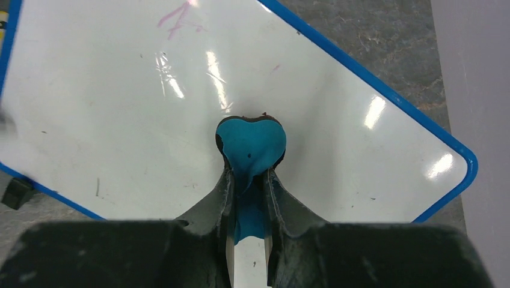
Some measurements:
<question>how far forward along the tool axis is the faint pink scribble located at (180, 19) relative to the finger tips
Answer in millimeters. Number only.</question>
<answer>74</answer>
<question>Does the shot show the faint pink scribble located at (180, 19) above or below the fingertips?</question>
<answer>above</answer>
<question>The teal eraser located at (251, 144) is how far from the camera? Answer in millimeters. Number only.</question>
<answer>133</answer>
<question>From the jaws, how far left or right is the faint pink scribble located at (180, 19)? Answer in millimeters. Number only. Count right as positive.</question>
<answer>-42</answer>
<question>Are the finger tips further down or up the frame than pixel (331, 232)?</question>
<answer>up</answer>
